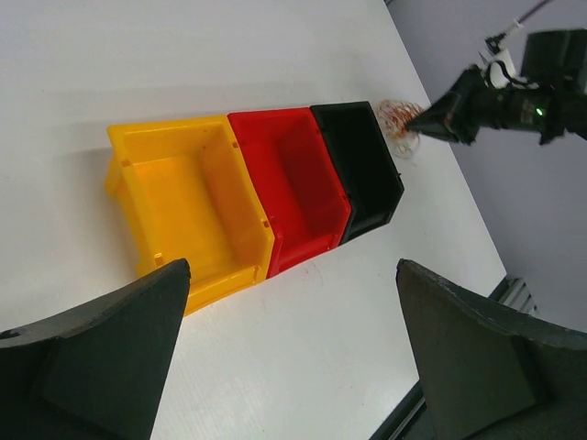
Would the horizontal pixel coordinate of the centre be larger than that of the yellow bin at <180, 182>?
yes
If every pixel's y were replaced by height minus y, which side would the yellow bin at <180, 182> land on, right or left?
left
